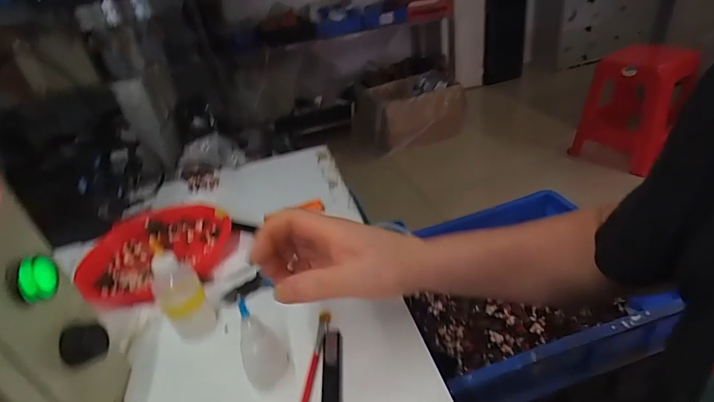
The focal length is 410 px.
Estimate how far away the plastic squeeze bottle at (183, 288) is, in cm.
37.5
